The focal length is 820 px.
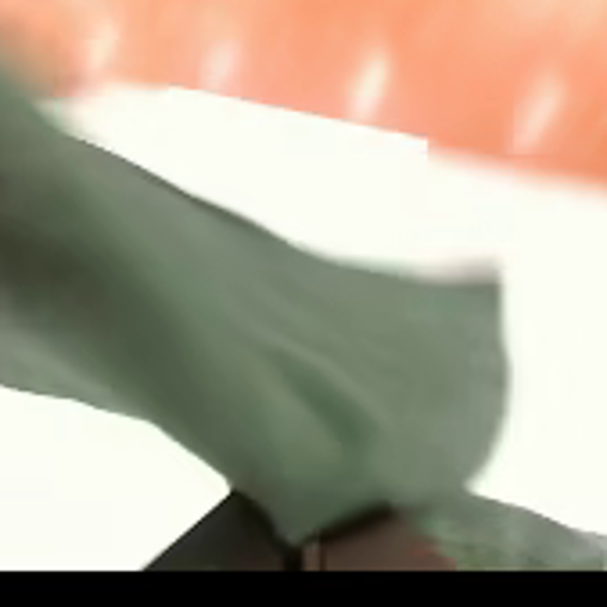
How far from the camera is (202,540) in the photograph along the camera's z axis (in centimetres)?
13.9

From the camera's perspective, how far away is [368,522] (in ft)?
0.487

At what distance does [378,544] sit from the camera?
13.9cm

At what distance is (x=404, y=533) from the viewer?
0.473 ft

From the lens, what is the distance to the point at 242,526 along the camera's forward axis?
0.146 m
